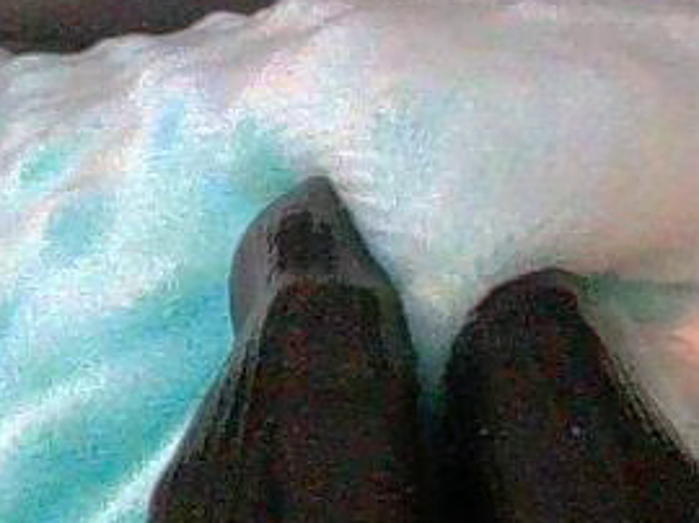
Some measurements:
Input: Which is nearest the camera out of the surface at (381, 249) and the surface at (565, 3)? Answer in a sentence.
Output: From the camera's viewpoint, the closer of the surface at (381, 249) and the surface at (565, 3) is the surface at (381, 249).
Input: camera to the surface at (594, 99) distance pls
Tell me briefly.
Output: The depth at the surface at (594, 99) is 0.098 m.
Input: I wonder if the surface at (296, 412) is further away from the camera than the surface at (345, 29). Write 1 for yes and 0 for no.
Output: 0
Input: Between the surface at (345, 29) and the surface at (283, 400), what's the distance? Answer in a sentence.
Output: The 3D distance between the surface at (345, 29) and the surface at (283, 400) comes to 0.047 m.
